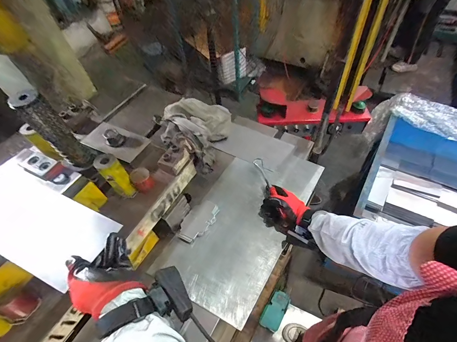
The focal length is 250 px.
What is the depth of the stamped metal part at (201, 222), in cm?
63.7
